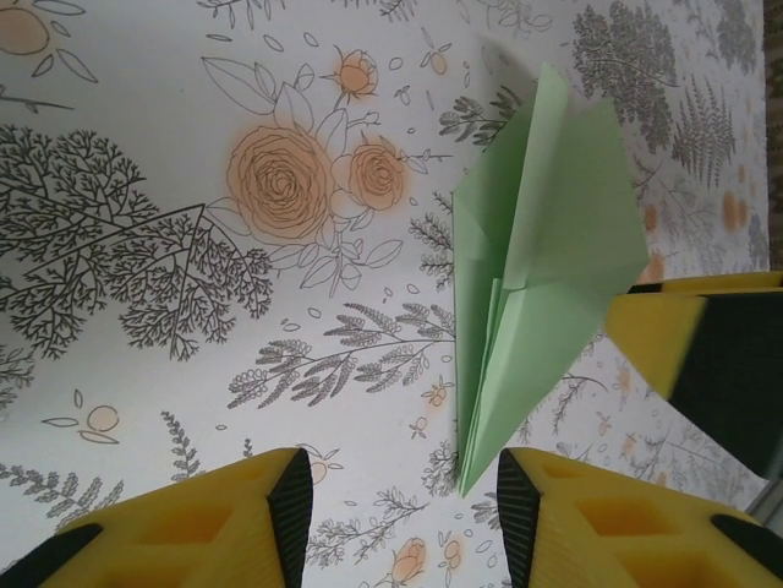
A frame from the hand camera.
depth to the line-drawn rose at x=282, y=184 - 6.5 in.
offset from gripper axis to the line-drawn rose at x=282, y=184 - Left 1.6 in, then up 1.3 in.
tool tip to the paper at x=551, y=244 - 5.9 in.
